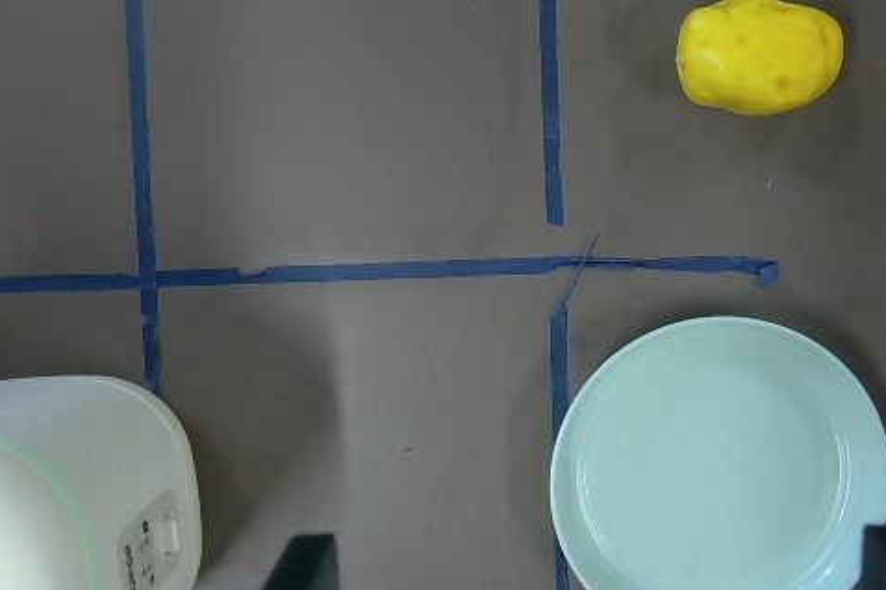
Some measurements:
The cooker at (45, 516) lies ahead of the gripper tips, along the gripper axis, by 19.2 cm.
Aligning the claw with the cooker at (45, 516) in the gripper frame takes 21.6 cm left and 7.6 cm down.
